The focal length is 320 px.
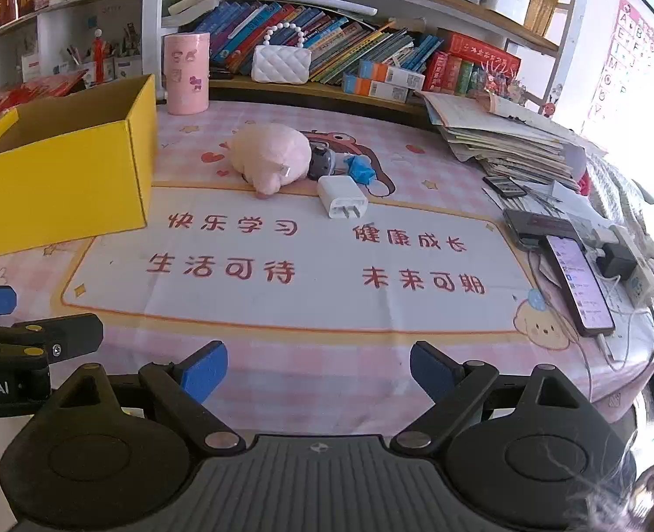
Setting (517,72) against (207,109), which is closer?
(207,109)

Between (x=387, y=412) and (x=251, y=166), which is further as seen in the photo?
(x=251, y=166)

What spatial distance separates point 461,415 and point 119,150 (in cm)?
30.4

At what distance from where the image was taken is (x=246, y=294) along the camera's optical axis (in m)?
0.266

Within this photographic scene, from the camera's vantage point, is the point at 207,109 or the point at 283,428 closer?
the point at 283,428

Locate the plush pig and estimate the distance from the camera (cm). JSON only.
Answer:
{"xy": [270, 157], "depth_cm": 33.1}

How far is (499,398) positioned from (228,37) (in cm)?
81.1

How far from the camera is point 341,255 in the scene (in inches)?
12.60

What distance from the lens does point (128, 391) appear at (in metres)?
0.073

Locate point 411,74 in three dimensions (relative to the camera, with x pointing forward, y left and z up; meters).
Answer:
(0.628, -0.193, 0.429)

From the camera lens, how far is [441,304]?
296 millimetres

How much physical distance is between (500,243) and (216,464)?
43.2cm

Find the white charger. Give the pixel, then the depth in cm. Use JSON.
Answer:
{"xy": [342, 196], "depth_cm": 35.1}

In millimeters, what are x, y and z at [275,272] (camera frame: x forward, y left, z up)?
(289, 46, -6)

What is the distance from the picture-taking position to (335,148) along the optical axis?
1.654ft

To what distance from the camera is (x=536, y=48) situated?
58.6 cm

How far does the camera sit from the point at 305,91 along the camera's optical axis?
0.640 m

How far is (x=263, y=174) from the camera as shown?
343 mm

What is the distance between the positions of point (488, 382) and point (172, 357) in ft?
0.687
